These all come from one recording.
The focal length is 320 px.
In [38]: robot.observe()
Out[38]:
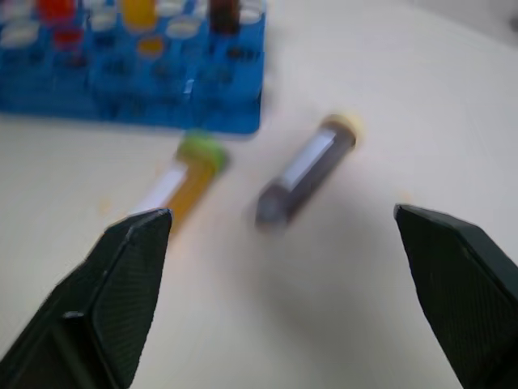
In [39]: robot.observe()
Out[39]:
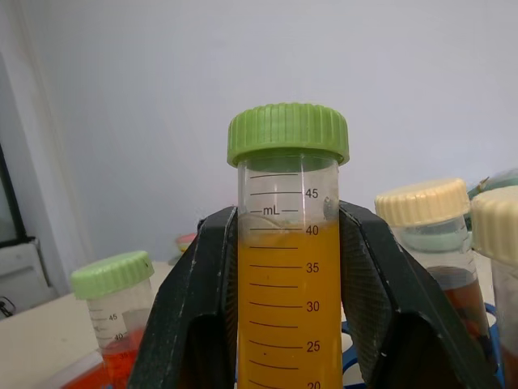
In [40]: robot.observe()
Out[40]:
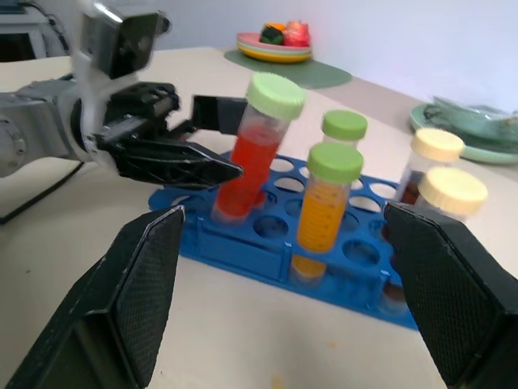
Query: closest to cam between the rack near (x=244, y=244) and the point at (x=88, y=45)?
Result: point at (x=88, y=45)
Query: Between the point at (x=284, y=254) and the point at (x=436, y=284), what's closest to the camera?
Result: point at (x=436, y=284)
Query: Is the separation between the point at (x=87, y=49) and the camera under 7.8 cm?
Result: No.
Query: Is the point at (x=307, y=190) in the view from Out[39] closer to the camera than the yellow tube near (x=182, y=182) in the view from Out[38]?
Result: Yes.
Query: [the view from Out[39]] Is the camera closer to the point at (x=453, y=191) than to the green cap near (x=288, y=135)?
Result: No.
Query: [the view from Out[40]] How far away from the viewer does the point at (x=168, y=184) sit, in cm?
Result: 18.2
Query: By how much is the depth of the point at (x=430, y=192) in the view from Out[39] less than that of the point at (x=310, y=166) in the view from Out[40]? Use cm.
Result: 7.7
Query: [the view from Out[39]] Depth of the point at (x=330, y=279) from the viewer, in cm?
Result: 8.1
